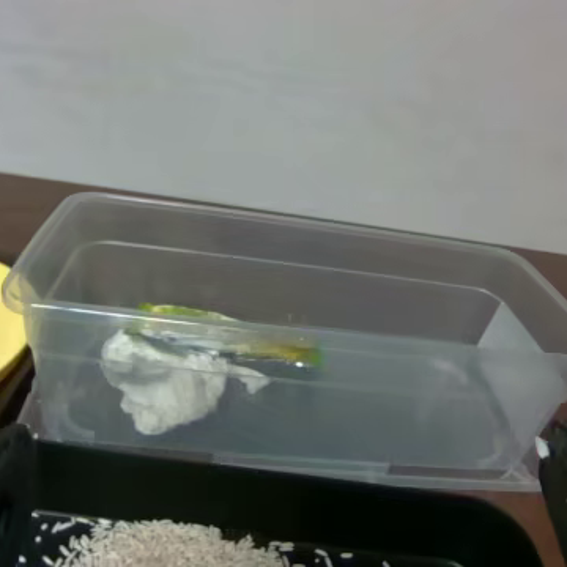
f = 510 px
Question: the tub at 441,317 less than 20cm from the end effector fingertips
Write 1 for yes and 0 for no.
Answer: 0

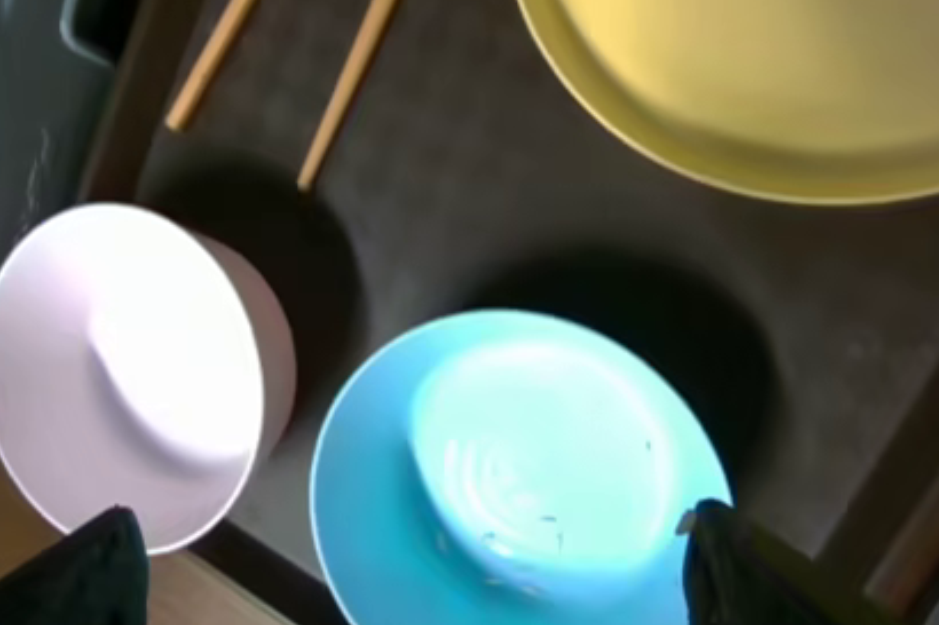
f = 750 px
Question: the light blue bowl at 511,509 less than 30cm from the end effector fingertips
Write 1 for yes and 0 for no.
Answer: 1

